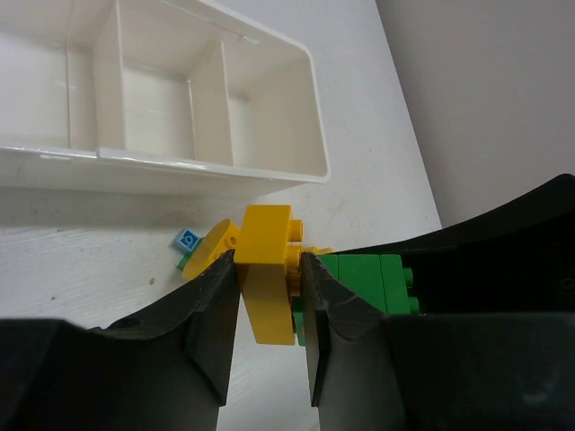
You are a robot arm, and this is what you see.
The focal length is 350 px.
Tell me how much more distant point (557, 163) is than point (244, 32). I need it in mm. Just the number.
263

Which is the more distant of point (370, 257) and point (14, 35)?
point (14, 35)

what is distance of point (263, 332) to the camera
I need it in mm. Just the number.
163

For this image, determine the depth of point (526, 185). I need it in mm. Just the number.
603

